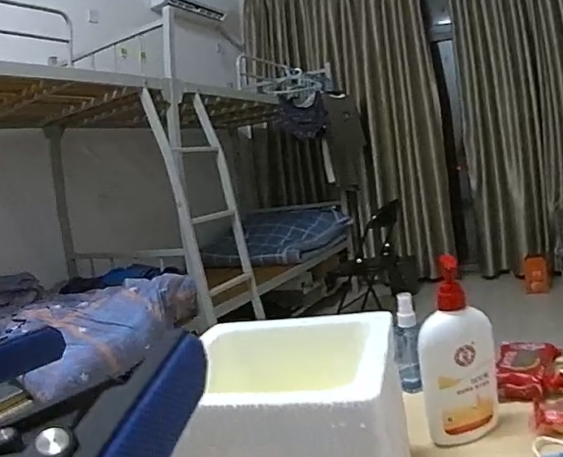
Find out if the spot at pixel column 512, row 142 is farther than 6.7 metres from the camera no
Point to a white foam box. column 296, row 450
